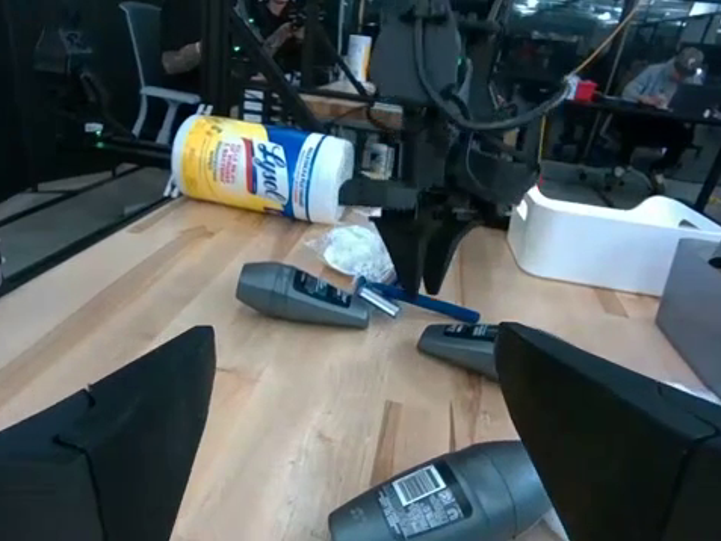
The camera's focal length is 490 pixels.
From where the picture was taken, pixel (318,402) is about 12.9 inches away.
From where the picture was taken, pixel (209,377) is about 4.0 inches away.
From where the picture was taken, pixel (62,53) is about 26.7 inches away.
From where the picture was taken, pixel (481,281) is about 21.1 inches away.
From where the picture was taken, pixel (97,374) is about 12.4 inches away.
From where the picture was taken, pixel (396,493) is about 9.4 inches away.
